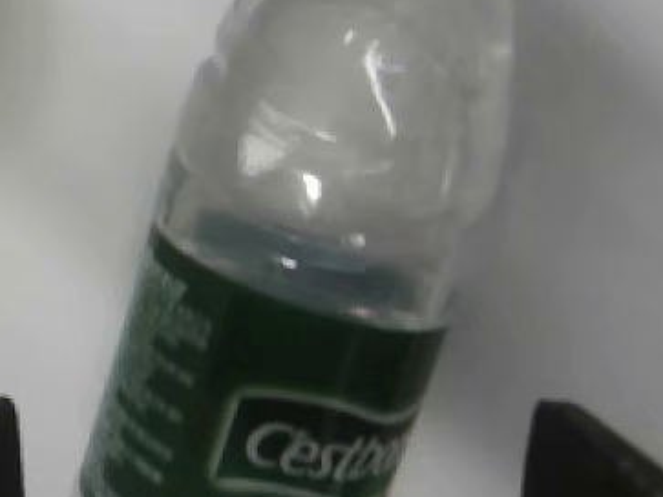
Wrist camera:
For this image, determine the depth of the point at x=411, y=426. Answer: 15.9 centimeters
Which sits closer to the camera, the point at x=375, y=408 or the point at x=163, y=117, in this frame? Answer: The point at x=375, y=408
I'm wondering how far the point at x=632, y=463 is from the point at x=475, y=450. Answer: 10.5 centimeters
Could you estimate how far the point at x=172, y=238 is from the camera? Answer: 15.3 centimeters
